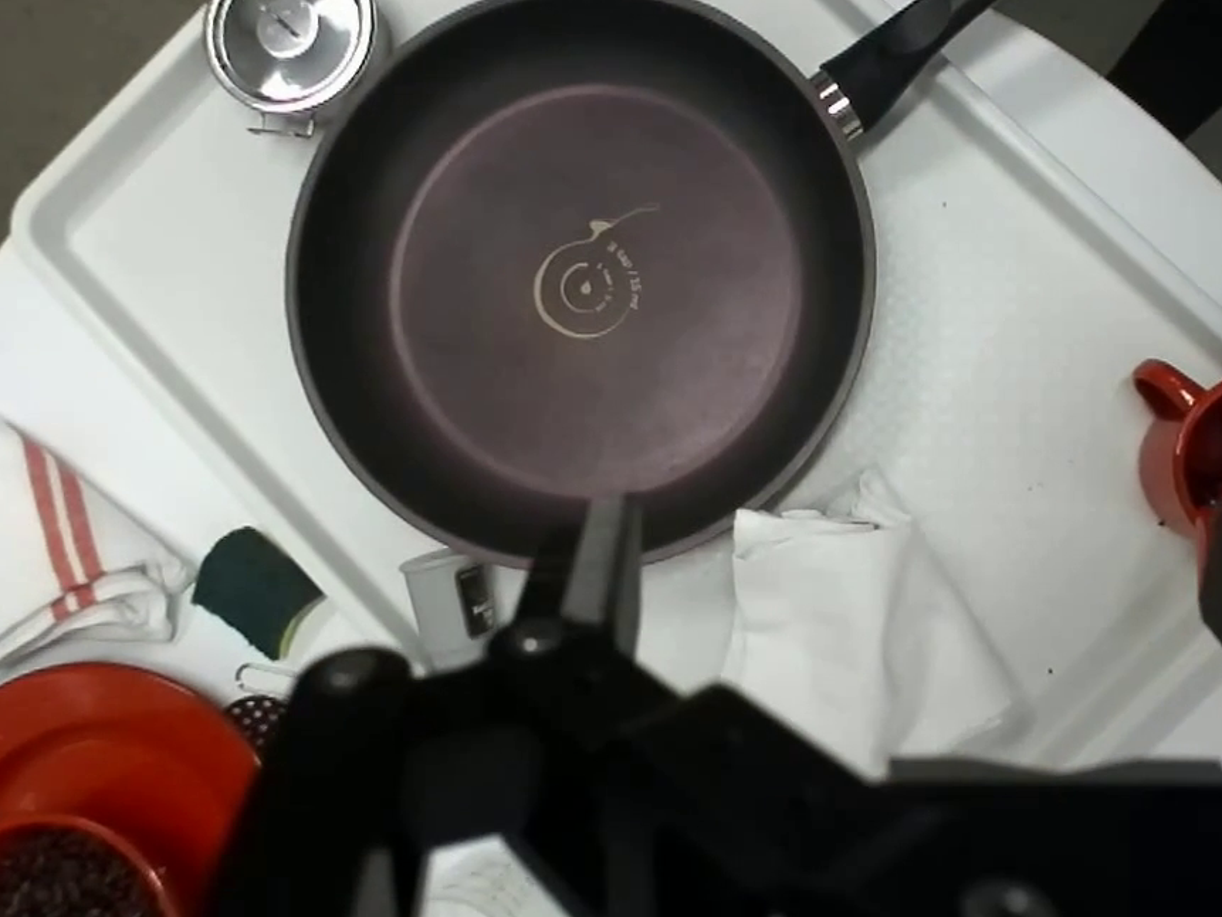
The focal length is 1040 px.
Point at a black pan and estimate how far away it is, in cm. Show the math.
Pixel: (591, 277)
Edge pixels: (448, 18), (873, 270)
Apparent size = √((873 - 448)² + (270 - 18)²) = 494 px
Actual size ≈ 27.6 cm
Depth = focal length · actual size / apparent size = 1040 · 27.6 / 494 = 58.1 cm
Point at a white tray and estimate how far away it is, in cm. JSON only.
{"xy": [1005, 368], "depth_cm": 57.5}
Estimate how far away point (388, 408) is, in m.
0.597
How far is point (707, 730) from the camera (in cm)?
9.2
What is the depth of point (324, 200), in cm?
58.5
